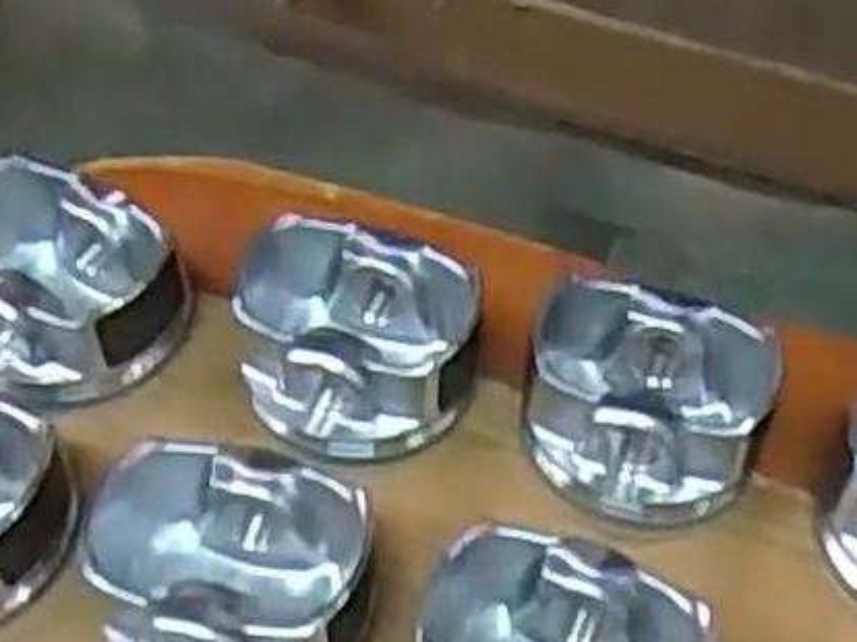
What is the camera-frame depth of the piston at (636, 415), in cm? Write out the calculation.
Opposite edges: (523, 395), (778, 395)
Real size across the view ~ 7.5 cm
Size in pixels = 778 - 523 = 255 px
Focal length ~ 1430 px
Distance = focal length * real size / size in pixels = 1430 * 7.5 / 255 = 42.1 cm
